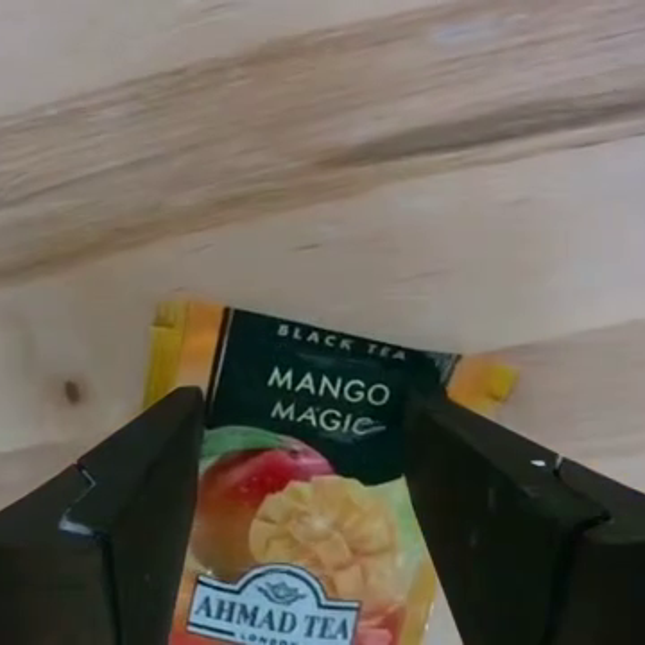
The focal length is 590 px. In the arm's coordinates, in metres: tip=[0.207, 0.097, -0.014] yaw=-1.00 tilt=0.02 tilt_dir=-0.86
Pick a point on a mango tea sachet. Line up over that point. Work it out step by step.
Mango tea sachet: pixel (316, 404)
Going straight down, the gripper lands at: (310, 416)
Error right in the picture ≈ 0.000 m
Error up in the picture ≈ 0.006 m
Picture right, in the arm's axes = (cos(yaw), sin(yaw)) = (cos(-1.00), sin(-1.00)) = (0.540, -0.841)
Picture up, in the arm's axes = (-sin(yaw), cos(yaw)) = (0.841, 0.540)
Move = error right · picture right + error up · picture up = 0.000 · (0.540, -0.841) + 0.006 · (0.841, 0.540) = (0.005, 0.003) m
New position = tip + move = (0.207, 0.097) + (0.005, 0.003) = (0.212, 0.100) m
Distance to move = √(0.005² + 0.003²) = 0.006 m
Lined up before moving (within 0.02 m)? 0.006 < 0.02, so yes
